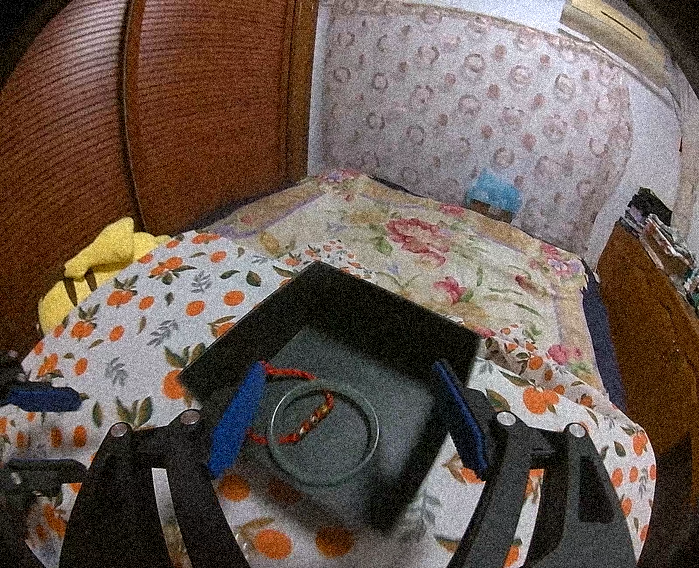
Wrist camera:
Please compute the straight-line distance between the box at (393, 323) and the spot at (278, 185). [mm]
1204 mm
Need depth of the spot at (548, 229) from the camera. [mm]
1478 mm
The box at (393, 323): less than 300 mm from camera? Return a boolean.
true
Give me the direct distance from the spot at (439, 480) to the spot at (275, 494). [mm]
102 mm
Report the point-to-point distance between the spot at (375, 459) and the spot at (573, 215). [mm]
2041 mm
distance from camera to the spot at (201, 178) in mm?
792 mm
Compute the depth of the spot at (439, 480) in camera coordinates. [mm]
134 mm
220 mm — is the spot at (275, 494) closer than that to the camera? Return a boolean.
true
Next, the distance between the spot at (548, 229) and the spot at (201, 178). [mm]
2066 mm
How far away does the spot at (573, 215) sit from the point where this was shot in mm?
1312 mm
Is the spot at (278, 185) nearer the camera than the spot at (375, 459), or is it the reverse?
the spot at (375, 459)
